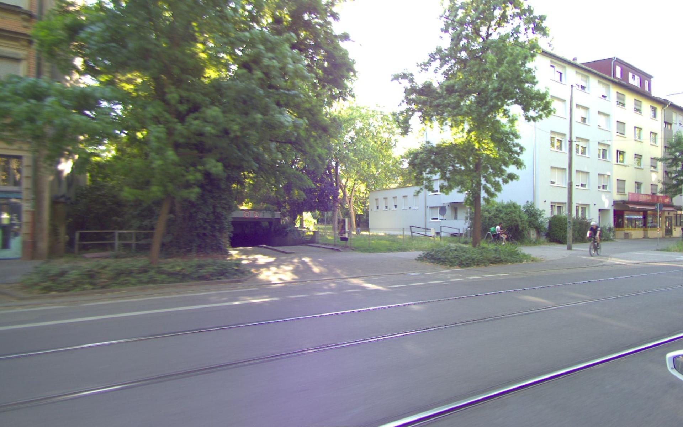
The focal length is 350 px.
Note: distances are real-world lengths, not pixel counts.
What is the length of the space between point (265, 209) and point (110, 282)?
21007 millimetres

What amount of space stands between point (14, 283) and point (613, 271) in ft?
55.2

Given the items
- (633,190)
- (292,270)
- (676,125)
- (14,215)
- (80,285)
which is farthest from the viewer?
(676,125)

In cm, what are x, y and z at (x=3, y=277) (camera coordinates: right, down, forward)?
(-893, 153, 919)

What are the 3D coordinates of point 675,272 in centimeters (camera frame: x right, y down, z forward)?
(1005, 166, 1063)

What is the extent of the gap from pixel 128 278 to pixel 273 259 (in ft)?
19.6

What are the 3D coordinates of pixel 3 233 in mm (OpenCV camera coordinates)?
(-14793, 743, 15201)

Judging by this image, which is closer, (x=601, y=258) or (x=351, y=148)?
(x=601, y=258)

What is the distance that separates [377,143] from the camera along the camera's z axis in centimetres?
4749

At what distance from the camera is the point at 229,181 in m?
14.9

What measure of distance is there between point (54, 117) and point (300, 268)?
751 cm

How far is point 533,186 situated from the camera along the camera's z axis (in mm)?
28020

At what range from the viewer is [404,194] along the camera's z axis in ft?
136

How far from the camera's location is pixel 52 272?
27.0ft

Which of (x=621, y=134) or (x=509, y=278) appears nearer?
(x=509, y=278)

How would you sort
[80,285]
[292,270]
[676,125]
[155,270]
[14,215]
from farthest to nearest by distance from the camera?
[676,125] → [14,215] → [292,270] → [155,270] → [80,285]

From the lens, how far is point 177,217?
48.7 ft

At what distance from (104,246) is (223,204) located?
5.96m

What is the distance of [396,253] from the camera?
1652 centimetres

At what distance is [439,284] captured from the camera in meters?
8.84

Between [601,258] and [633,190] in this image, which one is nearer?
[601,258]

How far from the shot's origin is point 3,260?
38.8ft

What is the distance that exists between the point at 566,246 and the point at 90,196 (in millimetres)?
26996
